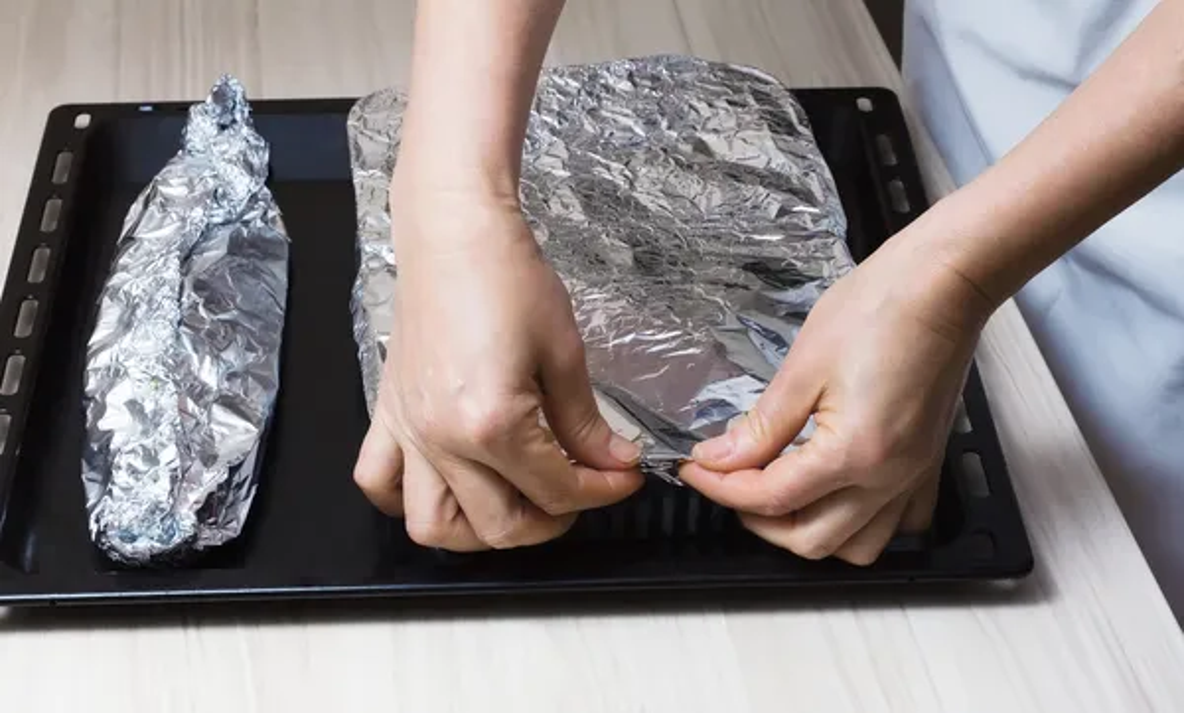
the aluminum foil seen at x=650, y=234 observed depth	854 mm
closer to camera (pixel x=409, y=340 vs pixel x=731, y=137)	pixel x=409, y=340
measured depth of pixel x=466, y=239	687 mm
